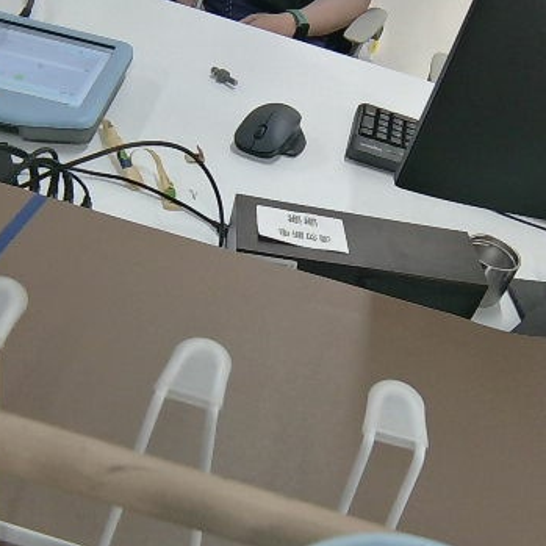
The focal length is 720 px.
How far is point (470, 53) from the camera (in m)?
0.504
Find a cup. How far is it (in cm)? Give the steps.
Position in the image: (498, 258)
Opposite edges: (493, 239), (500, 296)
Span in the image = sqrt((500 - 493)**2 + (296 - 239)**2) = 57 px
Physical span ~ 6.0 cm
Distance = focal length * physical span / span in the image = 720 * 6.0 / 57 = 75.8 cm
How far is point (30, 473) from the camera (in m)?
0.167
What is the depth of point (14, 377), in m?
0.392
